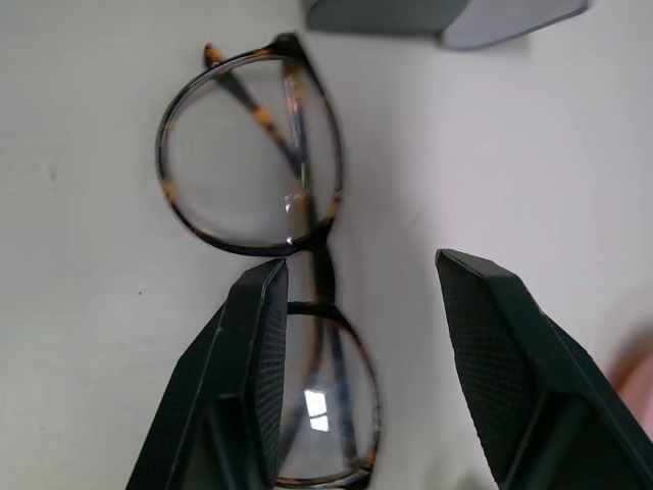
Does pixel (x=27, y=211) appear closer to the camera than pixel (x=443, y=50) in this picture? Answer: yes
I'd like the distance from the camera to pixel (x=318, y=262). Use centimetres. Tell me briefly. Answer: Approximately 12.5 cm.
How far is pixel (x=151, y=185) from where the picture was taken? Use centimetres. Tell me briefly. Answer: Estimated at 10.4 cm.
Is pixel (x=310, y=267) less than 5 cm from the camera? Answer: no
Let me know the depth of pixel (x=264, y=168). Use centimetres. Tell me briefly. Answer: Roughly 11.9 cm from the viewpoint.
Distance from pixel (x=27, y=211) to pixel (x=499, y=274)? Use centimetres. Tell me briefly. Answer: Best guess: 10.5 cm.
